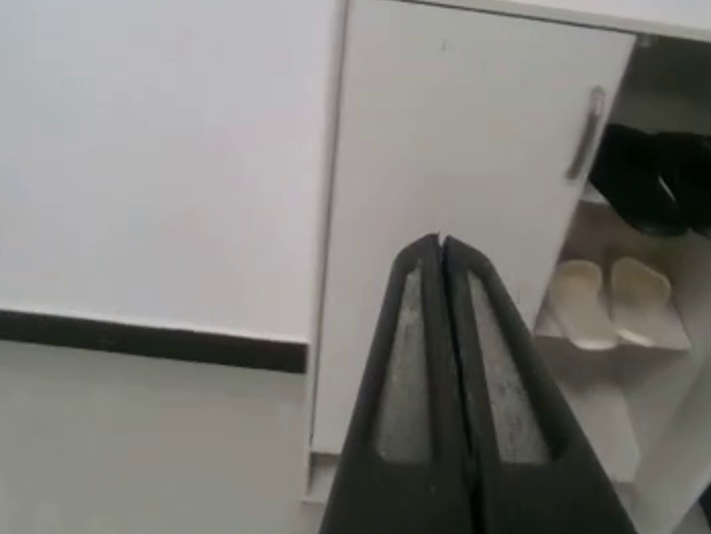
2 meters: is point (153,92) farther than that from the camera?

No.

